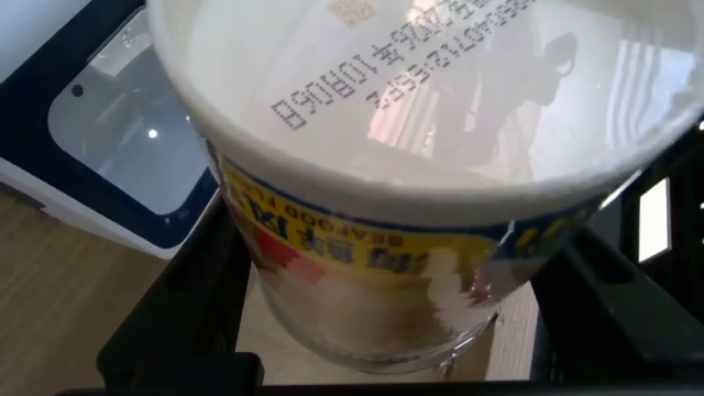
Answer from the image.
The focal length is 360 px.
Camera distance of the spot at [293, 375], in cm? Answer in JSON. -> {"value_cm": 34.0}
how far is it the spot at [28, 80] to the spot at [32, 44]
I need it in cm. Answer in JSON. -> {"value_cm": 1.3}
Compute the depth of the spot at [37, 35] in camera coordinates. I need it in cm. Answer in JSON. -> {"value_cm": 13.2}
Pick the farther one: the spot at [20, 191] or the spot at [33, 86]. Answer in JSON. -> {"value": "spot at [20, 191]"}
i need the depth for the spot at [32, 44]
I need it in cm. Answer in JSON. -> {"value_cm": 13.1}
